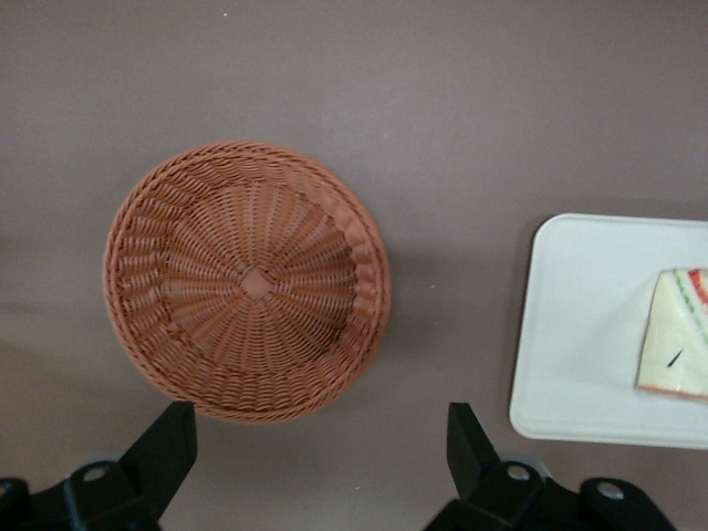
(1) is the camera less than 20 centimeters away from the spot at pixel x=177, y=52
Solution: no
(2) What depth does the camera see the basket at x=250, y=282 at? Report lengths in cm. A rough figure will do. Leave out the unit.
Solution: 47
(3) Estimate the camera's range to the tray at x=574, y=332. Report lengths in cm. A rough figure will do. Leave out the unit.
Solution: 49
(4) Range to the spot at pixel x=578, y=113? Report lengths in cm. A rough figure will do. Leave out the unit.
Solution: 44
(5) Tell me how far into the scene the sandwich at x=674, y=350 sits, measured from the camera. Report lengths in cm. A rough figure will do. Leave out the unit.
Solution: 49
(6) Which of the two, the spot at pixel x=297, y=199 or the spot at pixel x=50, y=466, is further from the camera?
Solution: spot at pixel x=50, y=466
(7) Say the depth of the spot at pixel x=539, y=350. Report lengths in cm. A rough figure will do. Leave out the unit.
Solution: 49
(8) Please estimate how far the tray at x=574, y=332 lies from the sandwich at x=674, y=350. Report lengths in cm. A rough figure will do. Leave out the unit.
Solution: 12
